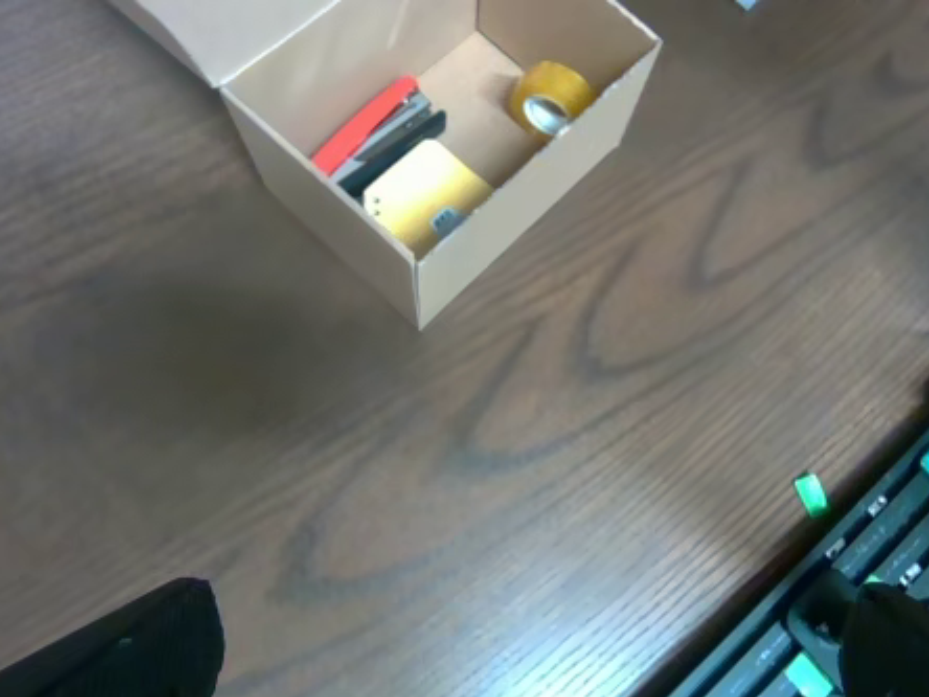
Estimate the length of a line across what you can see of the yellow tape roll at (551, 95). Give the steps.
True size ≈ 4.9 cm
Edge pixels: (522, 124), (576, 71)
Size in the image = √((576 - 522)² + (124 - 71)²) = 76 px
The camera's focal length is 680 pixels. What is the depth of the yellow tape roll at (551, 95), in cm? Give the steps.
Depth = focal length · true size / size in the image = 680 · 4.9 / 76 = 43.8 cm
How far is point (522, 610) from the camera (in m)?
0.38
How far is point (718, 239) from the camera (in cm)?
45.5
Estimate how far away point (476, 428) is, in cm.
40.2
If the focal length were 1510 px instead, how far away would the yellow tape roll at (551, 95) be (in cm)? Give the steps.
Depth = focal length · true size / size in the image = 1510 · 4.9 / 76 = 97.4 cm
